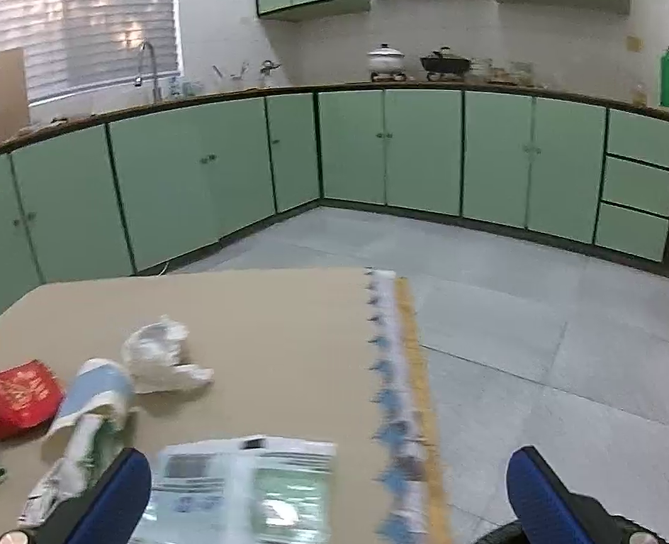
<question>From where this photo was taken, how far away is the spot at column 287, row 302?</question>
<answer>46 centimetres</answer>
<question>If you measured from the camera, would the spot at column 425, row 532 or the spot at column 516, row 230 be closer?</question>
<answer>the spot at column 425, row 532</answer>
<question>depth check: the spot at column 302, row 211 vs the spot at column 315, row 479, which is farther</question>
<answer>the spot at column 302, row 211</answer>
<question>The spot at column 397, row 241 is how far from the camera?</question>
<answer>209 centimetres</answer>
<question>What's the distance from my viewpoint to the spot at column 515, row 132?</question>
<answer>190 centimetres</answer>
